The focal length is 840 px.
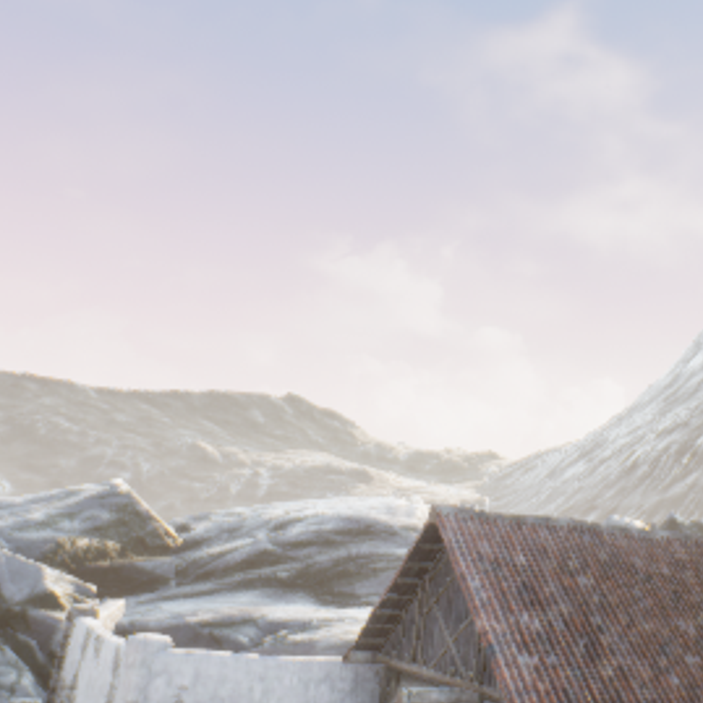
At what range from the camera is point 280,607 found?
28.7m

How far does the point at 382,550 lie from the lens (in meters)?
33.3

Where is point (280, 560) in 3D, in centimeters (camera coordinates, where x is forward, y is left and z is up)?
(3298, 208, -751)

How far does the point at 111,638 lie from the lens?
2002cm

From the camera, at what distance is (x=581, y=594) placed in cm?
1607

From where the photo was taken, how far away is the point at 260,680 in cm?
1850

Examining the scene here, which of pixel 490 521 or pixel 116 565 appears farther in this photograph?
pixel 116 565

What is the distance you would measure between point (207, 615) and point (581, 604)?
14.8 metres

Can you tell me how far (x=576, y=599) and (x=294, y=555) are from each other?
60.6 ft

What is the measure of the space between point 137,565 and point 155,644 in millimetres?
14795

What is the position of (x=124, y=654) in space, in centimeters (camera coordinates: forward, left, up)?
(1835, 406, -576)

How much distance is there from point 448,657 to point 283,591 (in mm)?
15925

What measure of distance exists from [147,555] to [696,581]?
22.8 meters

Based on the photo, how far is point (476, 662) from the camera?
15.4 metres

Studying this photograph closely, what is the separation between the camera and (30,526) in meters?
31.7

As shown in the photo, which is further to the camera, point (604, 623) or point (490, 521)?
point (490, 521)

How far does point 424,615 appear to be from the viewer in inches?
680

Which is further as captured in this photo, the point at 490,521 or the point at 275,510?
the point at 275,510

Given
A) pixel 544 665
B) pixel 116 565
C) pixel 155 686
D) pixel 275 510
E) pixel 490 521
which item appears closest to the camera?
pixel 544 665

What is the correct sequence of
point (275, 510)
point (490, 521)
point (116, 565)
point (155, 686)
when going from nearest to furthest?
point (490, 521), point (155, 686), point (116, 565), point (275, 510)

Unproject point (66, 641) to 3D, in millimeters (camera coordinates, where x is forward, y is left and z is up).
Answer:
(23238, 6464, -6878)

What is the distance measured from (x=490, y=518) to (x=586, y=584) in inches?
88.1

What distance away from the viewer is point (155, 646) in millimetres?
18103
